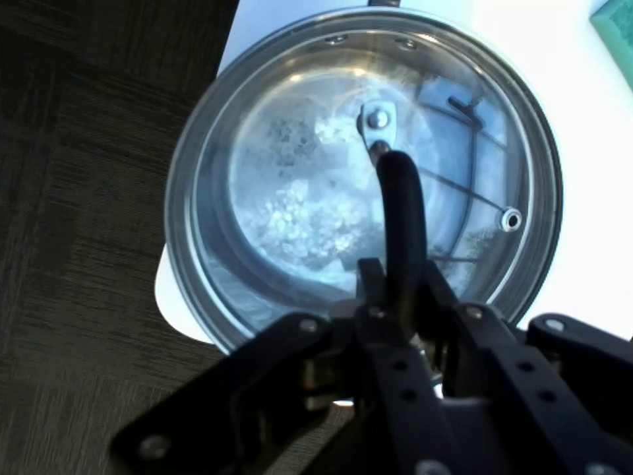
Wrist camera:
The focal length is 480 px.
**Figure out whether the spot at (513, 140) or the spot at (195, 41) is nearer the camera.**
spot at (513, 140)

**In this picture, how far from the camera is the spot at (161, 140), in cm? Leave out the unit.**
87.7

**Checking: how far is the spot at (161, 44) from my camera right now, in cm? Leave out the unit.**
83.2

**In the actual world, the spot at (334, 420) is how far from the spot at (193, 352), in cm? Leave out the unit.**
36.0

